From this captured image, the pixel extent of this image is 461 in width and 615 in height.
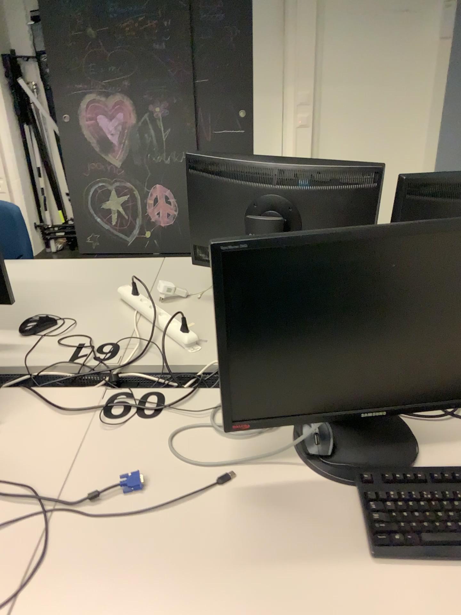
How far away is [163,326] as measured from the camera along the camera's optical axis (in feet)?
4.97

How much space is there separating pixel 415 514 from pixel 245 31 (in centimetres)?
344

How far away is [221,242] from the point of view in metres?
0.80

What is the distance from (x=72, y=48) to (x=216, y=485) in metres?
3.53

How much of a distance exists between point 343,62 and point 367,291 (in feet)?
10.3

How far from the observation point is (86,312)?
1.65 metres

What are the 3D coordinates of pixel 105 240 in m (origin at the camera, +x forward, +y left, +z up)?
(4.18, 1.01, 0.50)

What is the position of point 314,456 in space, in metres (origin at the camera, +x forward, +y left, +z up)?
(1.00, -0.17, -0.31)

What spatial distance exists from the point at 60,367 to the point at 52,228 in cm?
317

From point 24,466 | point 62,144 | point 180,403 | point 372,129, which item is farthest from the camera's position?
point 62,144

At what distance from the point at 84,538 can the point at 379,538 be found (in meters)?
0.49

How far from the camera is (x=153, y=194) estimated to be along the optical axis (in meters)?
3.94

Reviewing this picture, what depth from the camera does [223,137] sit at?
12.5 feet

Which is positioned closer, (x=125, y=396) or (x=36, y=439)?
(x=36, y=439)

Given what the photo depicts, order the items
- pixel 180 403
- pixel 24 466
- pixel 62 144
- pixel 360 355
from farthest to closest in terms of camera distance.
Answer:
1. pixel 62 144
2. pixel 180 403
3. pixel 24 466
4. pixel 360 355

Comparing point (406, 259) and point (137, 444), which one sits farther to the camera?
point (137, 444)

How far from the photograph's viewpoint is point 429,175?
53.1 inches

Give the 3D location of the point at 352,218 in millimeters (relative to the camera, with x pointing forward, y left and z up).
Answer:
(1381, -334, 222)

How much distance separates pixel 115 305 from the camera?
1.69 m

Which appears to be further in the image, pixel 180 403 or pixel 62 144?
pixel 62 144

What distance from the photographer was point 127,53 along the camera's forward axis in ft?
11.6

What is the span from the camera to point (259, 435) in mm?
1082

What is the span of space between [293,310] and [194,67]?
3.21m
